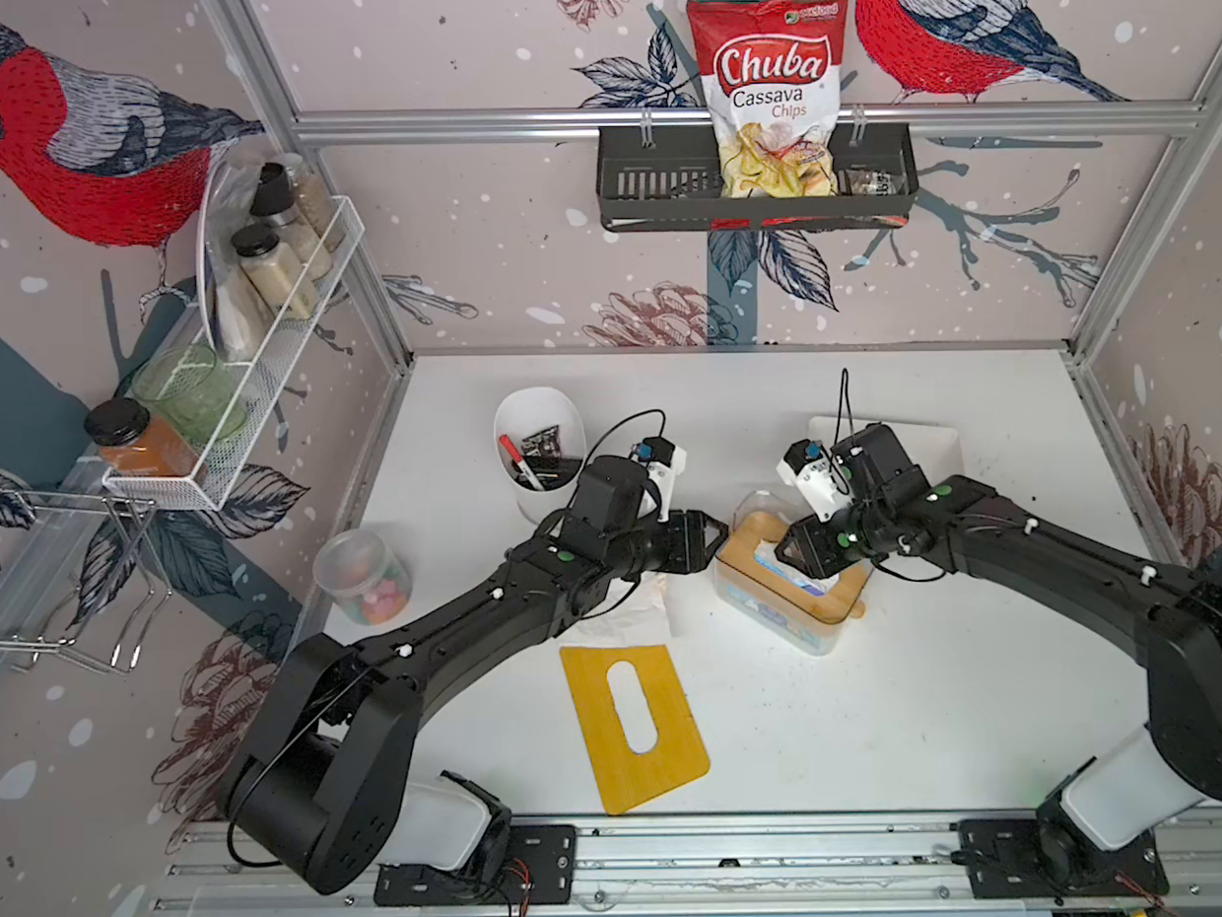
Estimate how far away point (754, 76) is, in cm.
81.4
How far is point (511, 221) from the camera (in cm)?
109.5
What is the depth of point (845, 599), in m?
0.875
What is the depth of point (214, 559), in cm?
83.5
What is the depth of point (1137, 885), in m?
0.712
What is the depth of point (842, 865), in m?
0.760
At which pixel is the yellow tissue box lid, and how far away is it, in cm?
(624, 777), 80.2 cm
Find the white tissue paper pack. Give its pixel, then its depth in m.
(638, 616), 0.854 m
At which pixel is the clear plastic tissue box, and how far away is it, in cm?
(753, 604), 90.1 cm
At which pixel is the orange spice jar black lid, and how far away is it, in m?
(132, 440), 0.605 m
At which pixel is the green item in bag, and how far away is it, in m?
(195, 390), 0.708 m
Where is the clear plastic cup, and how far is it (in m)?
(369, 579), 0.869 m
